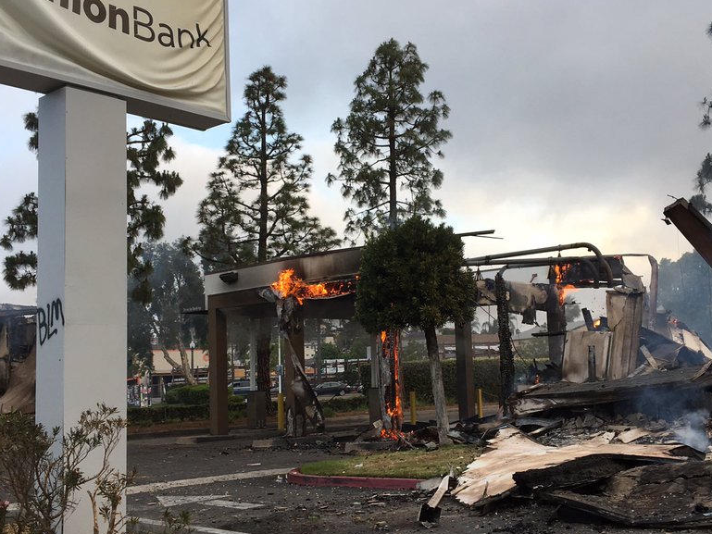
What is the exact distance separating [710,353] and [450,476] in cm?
1249

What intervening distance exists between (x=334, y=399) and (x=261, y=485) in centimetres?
2095

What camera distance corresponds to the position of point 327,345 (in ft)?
227

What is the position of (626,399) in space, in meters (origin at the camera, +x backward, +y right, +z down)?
(-13.97, 4.85, 2.38)

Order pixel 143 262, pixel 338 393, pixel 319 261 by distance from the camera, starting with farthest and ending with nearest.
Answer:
pixel 338 393
pixel 143 262
pixel 319 261

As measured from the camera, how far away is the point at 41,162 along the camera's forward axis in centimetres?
650

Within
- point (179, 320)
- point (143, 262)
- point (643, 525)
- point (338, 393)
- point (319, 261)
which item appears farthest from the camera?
point (179, 320)

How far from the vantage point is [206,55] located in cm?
777

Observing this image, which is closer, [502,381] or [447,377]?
[502,381]

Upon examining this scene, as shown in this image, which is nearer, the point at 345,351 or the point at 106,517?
the point at 106,517

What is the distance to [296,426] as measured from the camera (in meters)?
20.7

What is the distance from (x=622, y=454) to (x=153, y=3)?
6933mm

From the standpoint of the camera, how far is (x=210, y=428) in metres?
24.7

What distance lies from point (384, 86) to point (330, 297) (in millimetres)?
12312

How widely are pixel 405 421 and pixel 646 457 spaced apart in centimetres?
1699

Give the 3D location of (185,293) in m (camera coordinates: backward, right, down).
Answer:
(-72.48, -15.83, 2.51)

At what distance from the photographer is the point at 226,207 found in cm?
3121

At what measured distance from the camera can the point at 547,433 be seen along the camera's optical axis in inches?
530

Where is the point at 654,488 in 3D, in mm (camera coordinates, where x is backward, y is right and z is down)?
(-7847, 3009, 2235)

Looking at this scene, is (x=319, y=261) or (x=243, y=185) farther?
(x=243, y=185)

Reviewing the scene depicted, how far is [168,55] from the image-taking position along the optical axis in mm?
7385

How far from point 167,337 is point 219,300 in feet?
164

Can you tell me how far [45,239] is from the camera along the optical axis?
6310 millimetres
